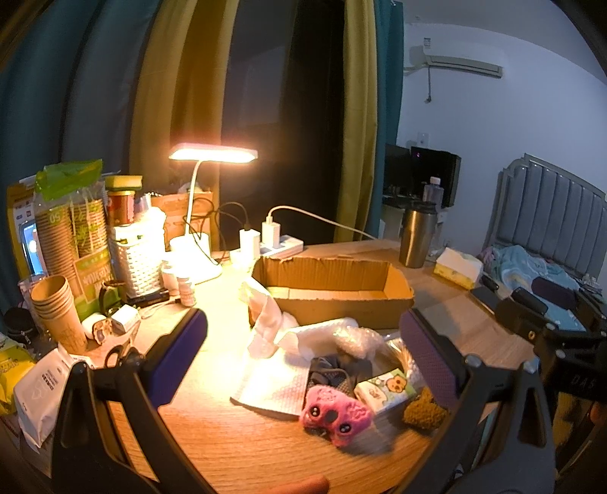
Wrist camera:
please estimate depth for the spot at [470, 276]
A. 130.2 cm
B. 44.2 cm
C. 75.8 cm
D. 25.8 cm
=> B
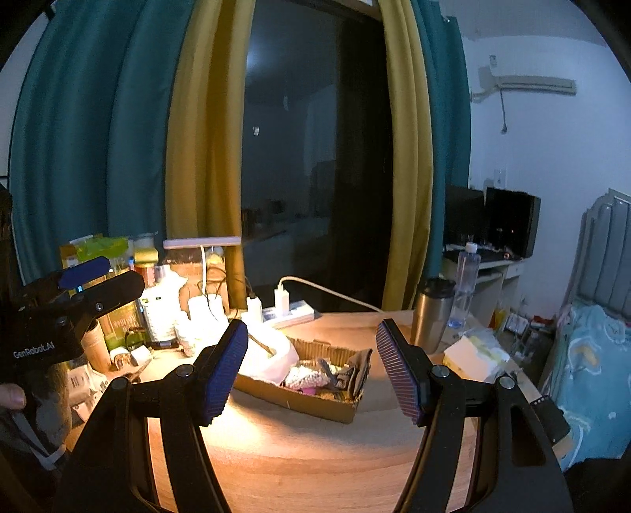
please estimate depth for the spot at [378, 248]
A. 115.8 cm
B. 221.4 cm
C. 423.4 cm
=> A
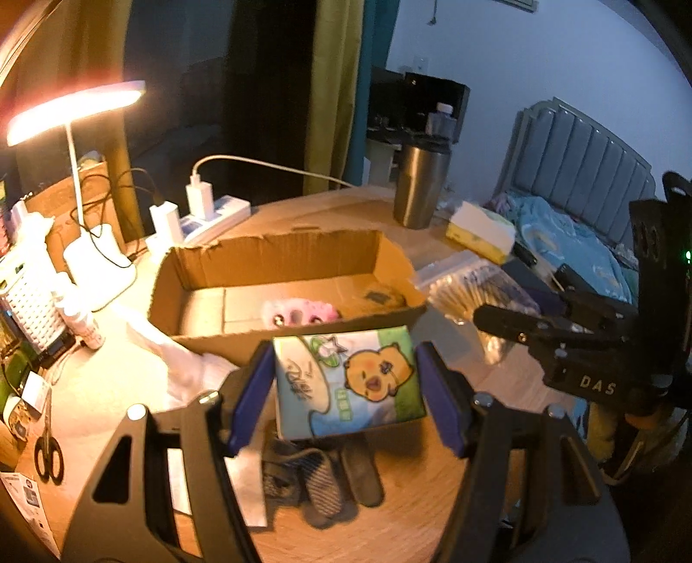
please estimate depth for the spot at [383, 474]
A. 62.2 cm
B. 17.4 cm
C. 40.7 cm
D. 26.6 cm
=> B
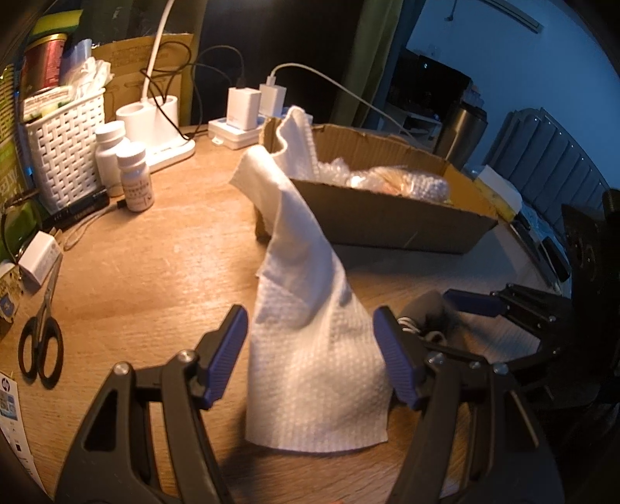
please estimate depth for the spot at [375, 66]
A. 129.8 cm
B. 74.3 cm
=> B
